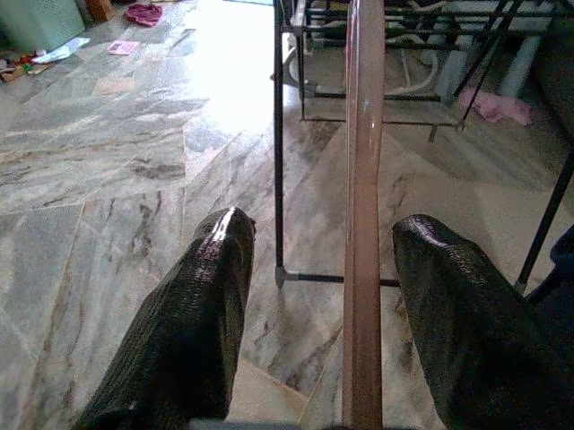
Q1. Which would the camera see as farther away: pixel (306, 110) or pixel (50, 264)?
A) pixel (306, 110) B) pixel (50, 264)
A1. A) pixel (306, 110)

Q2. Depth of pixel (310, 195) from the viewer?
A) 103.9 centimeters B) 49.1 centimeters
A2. A) 103.9 centimeters

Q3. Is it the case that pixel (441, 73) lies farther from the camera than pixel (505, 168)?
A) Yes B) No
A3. A) Yes

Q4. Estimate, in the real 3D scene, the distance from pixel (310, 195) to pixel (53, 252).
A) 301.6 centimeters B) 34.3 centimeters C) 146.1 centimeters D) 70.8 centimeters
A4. D) 70.8 centimeters

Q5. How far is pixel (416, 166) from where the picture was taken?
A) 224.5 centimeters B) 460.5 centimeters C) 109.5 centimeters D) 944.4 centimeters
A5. C) 109.5 centimeters

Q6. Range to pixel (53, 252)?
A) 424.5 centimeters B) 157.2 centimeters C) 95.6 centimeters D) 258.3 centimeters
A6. C) 95.6 centimeters

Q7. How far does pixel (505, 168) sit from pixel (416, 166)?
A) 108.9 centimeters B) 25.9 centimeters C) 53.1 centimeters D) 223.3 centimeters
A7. B) 25.9 centimeters

